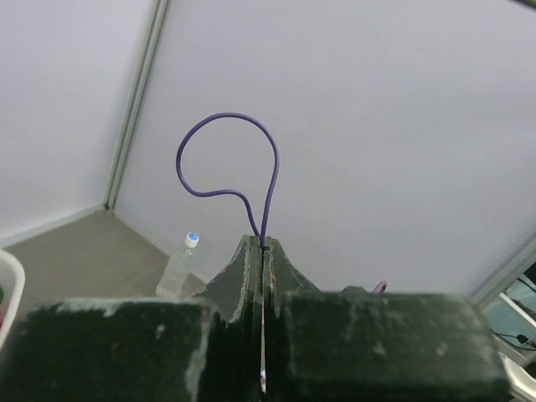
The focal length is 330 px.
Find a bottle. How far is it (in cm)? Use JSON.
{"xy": [179, 265], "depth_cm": 82.2}
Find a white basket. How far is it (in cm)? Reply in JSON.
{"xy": [12, 271], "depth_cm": 61.2}
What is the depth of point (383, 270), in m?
0.81
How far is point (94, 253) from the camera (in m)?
0.90
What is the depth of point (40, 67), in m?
0.67
